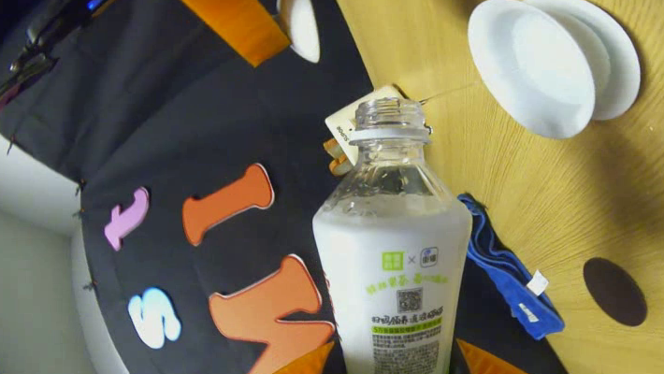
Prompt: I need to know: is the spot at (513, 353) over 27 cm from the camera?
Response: yep

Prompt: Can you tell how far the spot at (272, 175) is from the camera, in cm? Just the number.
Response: 69

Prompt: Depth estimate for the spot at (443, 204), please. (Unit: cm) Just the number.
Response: 9

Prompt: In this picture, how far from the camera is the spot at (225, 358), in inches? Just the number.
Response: 23

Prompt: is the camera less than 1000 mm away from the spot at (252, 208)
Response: yep

